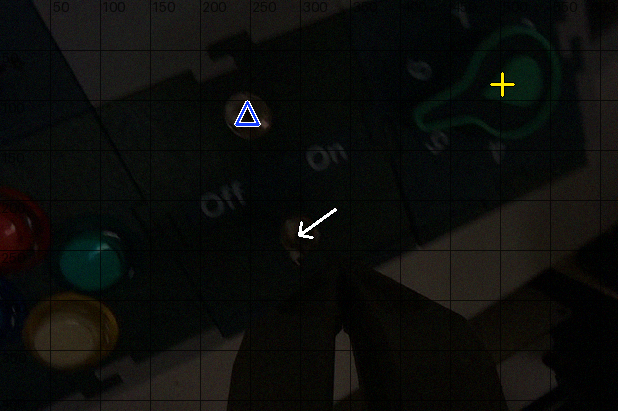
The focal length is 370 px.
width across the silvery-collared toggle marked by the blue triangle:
0.018 m
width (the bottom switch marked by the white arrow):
0.018 m
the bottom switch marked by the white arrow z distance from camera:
0.162 m
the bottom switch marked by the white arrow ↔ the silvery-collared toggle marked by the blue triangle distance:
0.055 m
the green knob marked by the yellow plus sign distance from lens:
0.146 m
